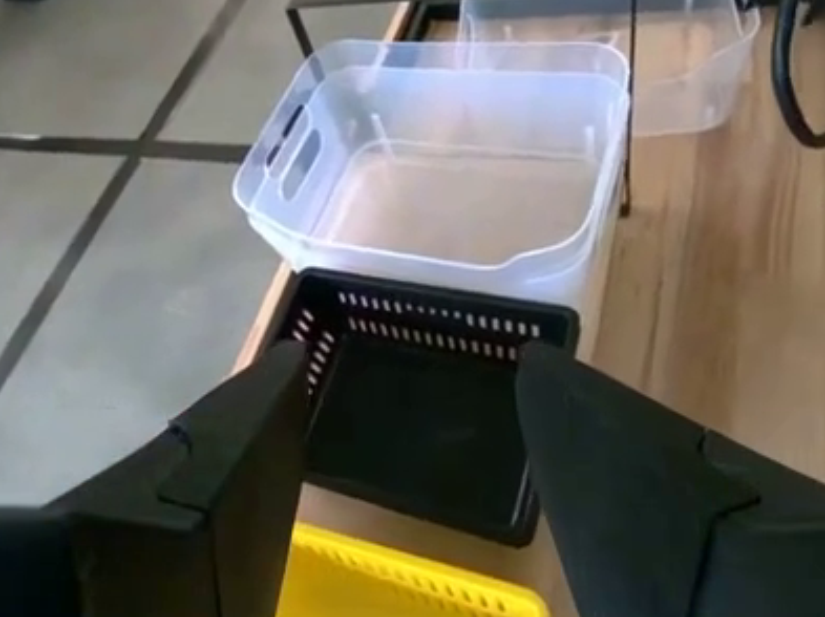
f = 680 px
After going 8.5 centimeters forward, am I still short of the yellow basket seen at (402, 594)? yes
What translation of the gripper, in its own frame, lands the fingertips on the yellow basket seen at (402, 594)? 0.8 centimeters to the right, 21.9 centimeters down and 16.5 centimeters forward
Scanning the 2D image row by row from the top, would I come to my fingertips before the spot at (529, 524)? yes
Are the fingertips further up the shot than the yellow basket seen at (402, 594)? yes
